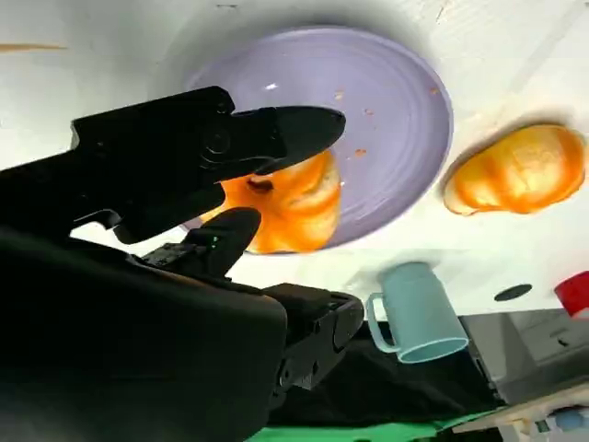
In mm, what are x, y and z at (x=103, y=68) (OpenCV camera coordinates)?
(-99, -81, 185)

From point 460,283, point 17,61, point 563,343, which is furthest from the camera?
point 563,343

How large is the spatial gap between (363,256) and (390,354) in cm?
63.0

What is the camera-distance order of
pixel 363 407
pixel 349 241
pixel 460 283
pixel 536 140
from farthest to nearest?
pixel 363 407 → pixel 460 283 → pixel 349 241 → pixel 536 140

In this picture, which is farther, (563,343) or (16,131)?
(563,343)

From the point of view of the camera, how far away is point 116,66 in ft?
0.608

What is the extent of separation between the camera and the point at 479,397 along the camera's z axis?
929 millimetres

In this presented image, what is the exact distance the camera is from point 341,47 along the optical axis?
183 mm

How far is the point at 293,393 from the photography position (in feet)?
2.482

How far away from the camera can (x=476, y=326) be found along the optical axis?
1862 mm

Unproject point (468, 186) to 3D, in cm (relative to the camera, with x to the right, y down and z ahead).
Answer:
(13.7, -3.0, 28.2)

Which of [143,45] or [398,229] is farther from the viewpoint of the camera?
[398,229]

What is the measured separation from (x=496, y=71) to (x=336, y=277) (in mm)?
260

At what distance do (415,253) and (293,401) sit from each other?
0.500m

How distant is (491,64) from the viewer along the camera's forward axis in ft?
0.731

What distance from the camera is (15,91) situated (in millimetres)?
187

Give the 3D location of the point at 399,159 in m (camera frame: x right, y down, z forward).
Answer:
(0.077, -0.048, 0.264)

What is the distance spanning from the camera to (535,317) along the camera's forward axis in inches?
67.14

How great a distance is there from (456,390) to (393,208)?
833mm

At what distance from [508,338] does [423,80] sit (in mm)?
1956

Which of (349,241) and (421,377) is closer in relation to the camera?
(349,241)

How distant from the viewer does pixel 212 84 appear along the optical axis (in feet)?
0.603

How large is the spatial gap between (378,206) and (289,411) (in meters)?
0.592
